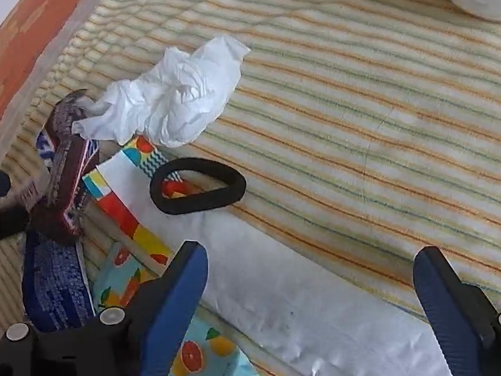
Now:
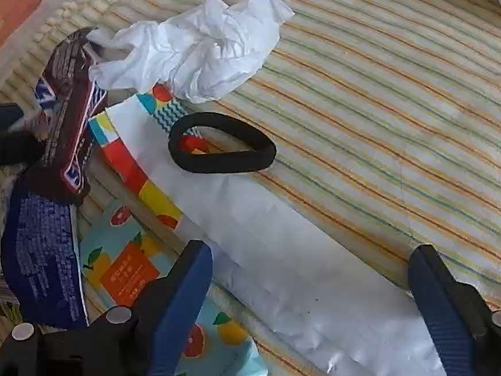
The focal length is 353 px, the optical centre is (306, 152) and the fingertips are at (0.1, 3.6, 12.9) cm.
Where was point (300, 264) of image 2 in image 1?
[275, 283]
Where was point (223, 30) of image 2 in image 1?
[179, 77]
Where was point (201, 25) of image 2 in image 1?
[162, 76]
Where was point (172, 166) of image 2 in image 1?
[156, 210]
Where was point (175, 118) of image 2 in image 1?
[157, 166]
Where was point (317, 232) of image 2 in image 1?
[289, 253]
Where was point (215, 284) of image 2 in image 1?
[205, 308]
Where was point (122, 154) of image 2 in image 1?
[116, 204]
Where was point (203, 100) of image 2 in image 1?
[178, 144]
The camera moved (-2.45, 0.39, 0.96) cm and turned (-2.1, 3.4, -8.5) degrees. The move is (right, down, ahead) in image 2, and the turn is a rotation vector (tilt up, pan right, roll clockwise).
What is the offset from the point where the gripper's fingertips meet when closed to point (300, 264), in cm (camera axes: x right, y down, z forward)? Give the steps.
In image 1: (275, 283)
Lens distortion: small
With the camera's turn undone = (275, 283) rotated by (2.1, -3.4, 8.5) degrees = (236, 262)
Shift in x = 236 - 300 = -64 px
Pixels from centre = 236 - 306 = -70 px
Depth = (focal length * move right - pixels from centre * move ahead) / shift = (353 * (-2.45) - (-70) * 0.96) / (-64) = (-864.85 - (-67.2)) / (-64) = -797.65 / (-64) = 12.5 cm
Right of the camera = (x - centre x) * depth / focal length = (300 - 306) * 12.5 / 353 = -0.2 cm
Down from the camera = (y - centre y) * depth / focal length = (264 - 152) * 12.5 / 353 = 4.0 cm
From the fingertips = (right, down, depth) - fingertips = (-0.2, 4.0, 12.5) - (0.1, 3.6, 12.9) = (-0.3, 0.4, -0.4) cm
Between the fingers? yes
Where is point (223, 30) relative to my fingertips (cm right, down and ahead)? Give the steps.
In image 1: (179, 77)
Lens distortion: small
With the camera's turn undone = (179, 77) rotated by (2.1, -3.4, 8.5) degrees = (168, 41)
Shift in x = 168 - 223 = -55 px
Pixels from centre = 168 - 306 = -138 px
Depth = (focal length * move right - pixels from centre * move ahead) / shift = (353 * (-2.45) - (-138) * 0.96) / (-55) = (-864.85 - (-132.48)) / (-55) = -732.37 / (-55) = 13.3 cm
Right of the camera ~ -3.3 cm
Down from the camera ~ -4.9 cm
From the fingertips = (right, down, depth) - fingertips = (-3.3, -4.9, 13.3) - (0.1, 3.6, 12.9) = (-3.4, -8.5, 0.4) cm
Between the fingers? no
